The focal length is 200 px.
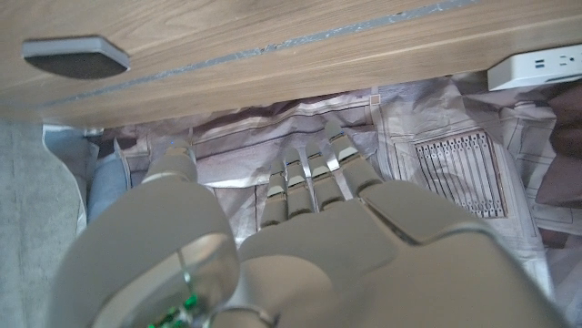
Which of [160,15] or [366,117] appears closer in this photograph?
[160,15]

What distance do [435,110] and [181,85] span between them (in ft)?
1.939

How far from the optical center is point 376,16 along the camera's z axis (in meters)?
0.269

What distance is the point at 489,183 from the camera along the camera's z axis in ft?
1.454

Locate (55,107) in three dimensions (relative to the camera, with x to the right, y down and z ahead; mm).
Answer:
(-617, -149, 546)

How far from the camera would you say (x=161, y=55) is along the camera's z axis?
1.076 feet

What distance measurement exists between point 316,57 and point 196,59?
0.207 metres

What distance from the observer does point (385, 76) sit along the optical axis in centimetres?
46.5

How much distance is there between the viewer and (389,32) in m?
0.303

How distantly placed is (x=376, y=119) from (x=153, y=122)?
750mm

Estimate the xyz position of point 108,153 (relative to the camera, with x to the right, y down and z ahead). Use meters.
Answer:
(-0.701, -0.054, 0.802)

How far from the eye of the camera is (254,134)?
1.975 ft

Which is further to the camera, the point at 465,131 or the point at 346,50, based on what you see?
the point at 465,131

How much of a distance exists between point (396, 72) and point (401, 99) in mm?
113

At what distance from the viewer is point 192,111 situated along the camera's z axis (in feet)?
2.102

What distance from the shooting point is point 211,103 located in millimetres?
582
